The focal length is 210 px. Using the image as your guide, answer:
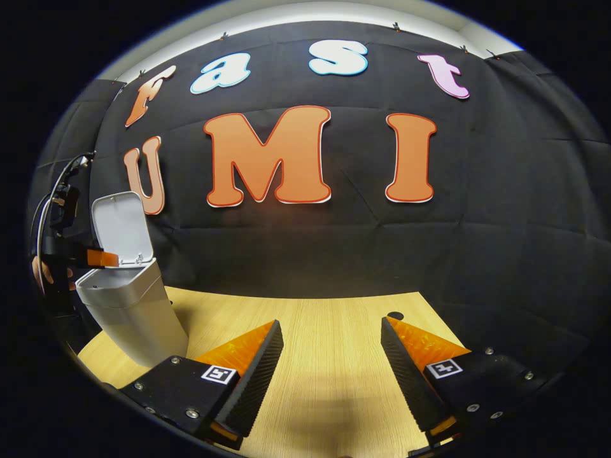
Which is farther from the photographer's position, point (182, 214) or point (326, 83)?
point (182, 214)

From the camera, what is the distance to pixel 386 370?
1.024 ft

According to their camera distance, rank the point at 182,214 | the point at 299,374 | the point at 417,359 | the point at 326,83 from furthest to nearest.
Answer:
the point at 182,214 → the point at 326,83 → the point at 299,374 → the point at 417,359

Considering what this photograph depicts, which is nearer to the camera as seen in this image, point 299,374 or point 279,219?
point 299,374

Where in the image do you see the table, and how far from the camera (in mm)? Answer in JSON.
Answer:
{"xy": [323, 331], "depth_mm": 485}

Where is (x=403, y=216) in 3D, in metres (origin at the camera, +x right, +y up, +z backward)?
(0.274, 0.042, -0.525)

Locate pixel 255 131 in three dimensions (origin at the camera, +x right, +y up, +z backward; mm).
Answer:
(-139, 295, -478)

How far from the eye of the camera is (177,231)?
1.954ft

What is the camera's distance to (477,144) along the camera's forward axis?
42.7cm

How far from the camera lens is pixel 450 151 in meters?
0.450

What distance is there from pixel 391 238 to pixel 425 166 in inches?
10.13

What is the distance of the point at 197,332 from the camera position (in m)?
0.459

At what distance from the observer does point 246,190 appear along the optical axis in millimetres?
531

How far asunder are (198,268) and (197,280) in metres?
0.062

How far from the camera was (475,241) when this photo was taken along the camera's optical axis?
49.9 cm

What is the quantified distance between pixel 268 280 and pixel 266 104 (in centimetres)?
60.6

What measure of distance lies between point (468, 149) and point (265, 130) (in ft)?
2.024

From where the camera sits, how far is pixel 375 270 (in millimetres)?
590
